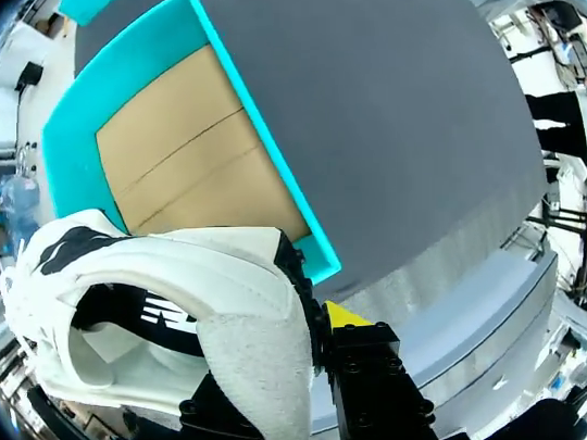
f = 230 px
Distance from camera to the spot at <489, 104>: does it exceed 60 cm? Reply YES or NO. NO
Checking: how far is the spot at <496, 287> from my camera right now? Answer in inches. Around 15.9 in
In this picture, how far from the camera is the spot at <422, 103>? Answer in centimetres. Around 30.5 cm
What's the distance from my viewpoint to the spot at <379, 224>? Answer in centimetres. Around 34.0 cm
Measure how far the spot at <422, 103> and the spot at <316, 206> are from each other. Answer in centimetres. Around 25.3 cm
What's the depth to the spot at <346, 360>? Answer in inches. Around 2.8 in
